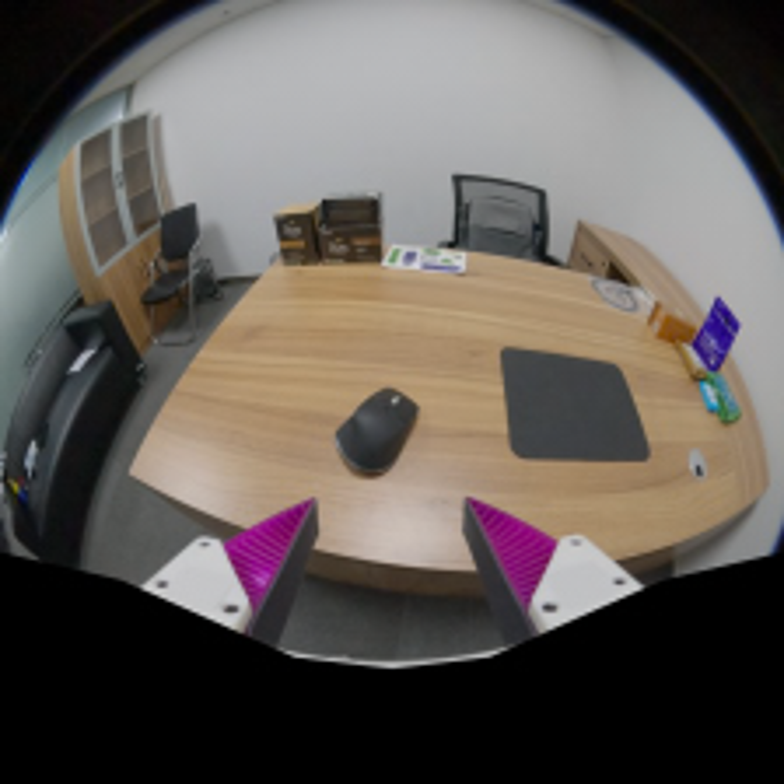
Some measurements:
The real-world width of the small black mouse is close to 6.0cm.
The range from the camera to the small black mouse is 33.6cm.
